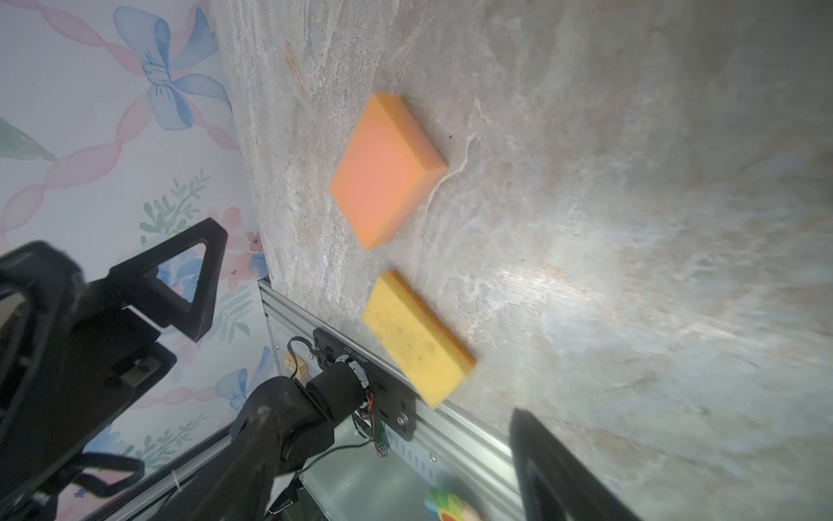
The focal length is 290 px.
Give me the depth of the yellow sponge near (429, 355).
26.2cm or so.
